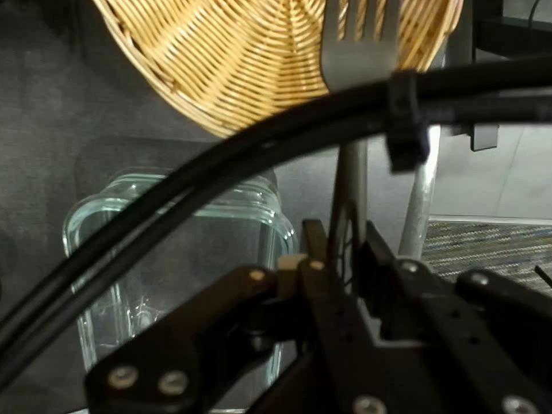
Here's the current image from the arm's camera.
closer to viewer the spot at pixel [193, 75] vs the spot at pixel [39, 77] ... The spot at pixel [193, 75].
the wicker basket near [237, 63] distance to camera ... 22.6cm.
camera-to-spot at pixel [42, 190] distance ... 28.0cm.
distance from the spot at pixel [39, 77] to the spot at pixel [422, 371] ... 25.5cm.
sensor-to-spot at pixel [422, 371] distance ... 8.9cm.
